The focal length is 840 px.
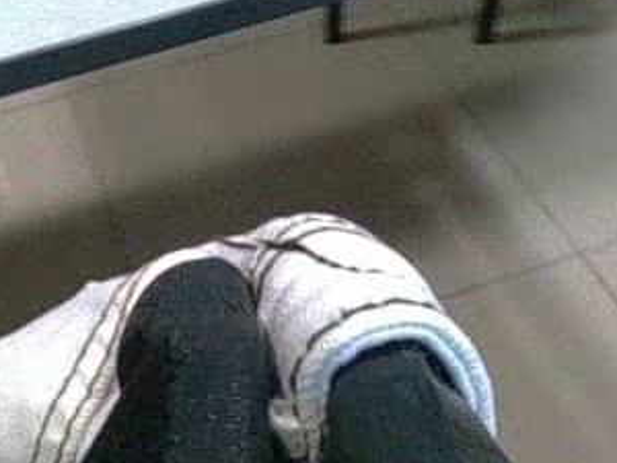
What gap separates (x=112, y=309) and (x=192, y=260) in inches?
0.76

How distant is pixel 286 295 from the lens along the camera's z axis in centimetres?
8.4

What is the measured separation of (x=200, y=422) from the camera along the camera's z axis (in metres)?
0.065

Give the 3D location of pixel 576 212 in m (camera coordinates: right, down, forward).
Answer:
(0.343, -0.023, 1.137)

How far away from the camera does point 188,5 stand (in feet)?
0.983

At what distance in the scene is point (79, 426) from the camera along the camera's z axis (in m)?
0.098

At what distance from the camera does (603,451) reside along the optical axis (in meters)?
0.950

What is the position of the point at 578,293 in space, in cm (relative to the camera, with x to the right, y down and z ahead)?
(32.4, 7.6, 106.7)

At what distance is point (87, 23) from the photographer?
0.294 m

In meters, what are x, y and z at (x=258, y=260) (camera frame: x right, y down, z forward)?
(-0.006, 0.003, 0.097)

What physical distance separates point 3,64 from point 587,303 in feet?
2.963

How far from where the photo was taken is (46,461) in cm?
9.8

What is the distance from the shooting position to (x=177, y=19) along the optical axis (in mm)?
300

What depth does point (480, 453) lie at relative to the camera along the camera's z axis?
6.5cm

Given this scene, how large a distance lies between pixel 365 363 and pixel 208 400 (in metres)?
0.014
